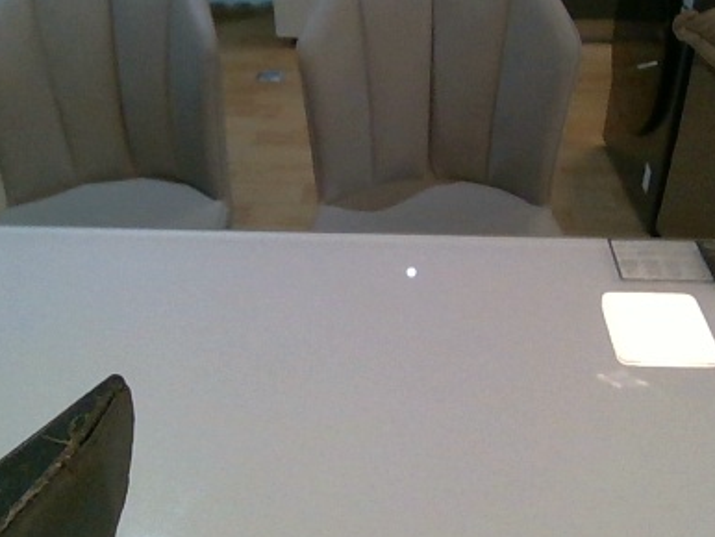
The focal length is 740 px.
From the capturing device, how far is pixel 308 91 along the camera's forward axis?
1.120 meters

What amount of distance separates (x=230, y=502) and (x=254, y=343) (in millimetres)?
175

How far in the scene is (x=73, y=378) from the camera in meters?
0.624

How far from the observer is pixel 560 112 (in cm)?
109.5

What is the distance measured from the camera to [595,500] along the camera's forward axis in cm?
50.5

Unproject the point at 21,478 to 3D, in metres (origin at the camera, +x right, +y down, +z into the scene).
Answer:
(-0.035, 0.022, 0.079)

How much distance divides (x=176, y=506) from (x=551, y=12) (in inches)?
34.16

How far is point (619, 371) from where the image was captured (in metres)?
0.613

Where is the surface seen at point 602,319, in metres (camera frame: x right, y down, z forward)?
(0.223, 0.046, 0.667)

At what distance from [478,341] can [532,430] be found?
10.8cm

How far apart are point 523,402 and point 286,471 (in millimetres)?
194

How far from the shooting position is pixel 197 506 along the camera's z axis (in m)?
0.506

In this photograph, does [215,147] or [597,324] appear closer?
[597,324]

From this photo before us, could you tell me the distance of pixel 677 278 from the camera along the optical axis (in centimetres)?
71.3

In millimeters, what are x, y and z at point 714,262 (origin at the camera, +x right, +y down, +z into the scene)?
(361, -7, 735)

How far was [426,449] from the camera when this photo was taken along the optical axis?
549 millimetres

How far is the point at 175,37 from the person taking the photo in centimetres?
113.3

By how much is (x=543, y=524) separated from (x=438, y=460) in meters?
0.087

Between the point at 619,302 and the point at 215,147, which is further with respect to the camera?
the point at 215,147

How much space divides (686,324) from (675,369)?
62 mm
